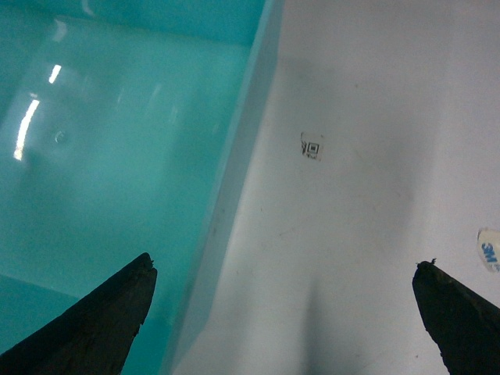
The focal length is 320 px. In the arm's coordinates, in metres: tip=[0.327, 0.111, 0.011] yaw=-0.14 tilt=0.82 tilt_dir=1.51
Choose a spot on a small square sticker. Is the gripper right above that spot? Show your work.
Small square sticker: at (312, 148)
Spot straight below the gripper: (284, 275)
Error right in the picture ≈ 0.020 m
Error up in the picture ≈ 0.089 m
Picture right, in the arm's axes = (cos(yaw), sin(yaw)) = (cos(-0.14), sin(-0.14)) = (0.990, -0.140)
Picture up, in the arm's axes = (-sin(yaw), cos(yaw)) = (0.140, 0.990)
Move = error right * picture right + error up * picture up = 0.020 * (0.990, -0.140) + 0.089 * (0.140, 0.990) = (0.032, 0.085) m
Goal = tip + move = (0.327, 0.111) + (0.032, 0.085) = (0.359, 0.196) m
Distance to move = sqrt(0.032^2 + 0.085^2) = 0.091 m
Lined up (within 0.02 m)? 0.091 >= 0.02, so no
